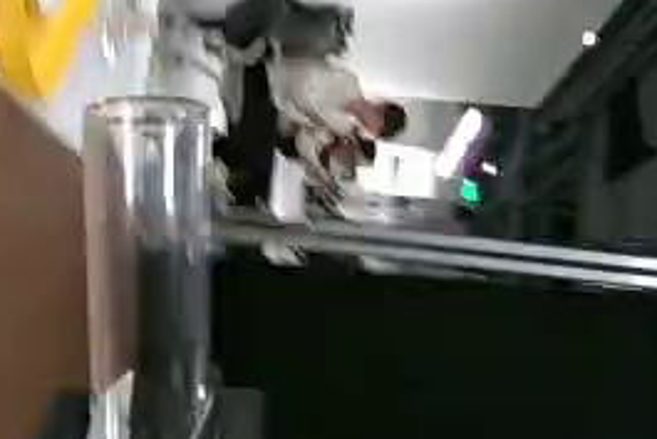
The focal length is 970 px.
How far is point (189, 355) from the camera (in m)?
0.137
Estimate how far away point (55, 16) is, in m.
0.850
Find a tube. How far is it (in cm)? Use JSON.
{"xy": [147, 197], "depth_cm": 13.4}
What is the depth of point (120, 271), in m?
0.136
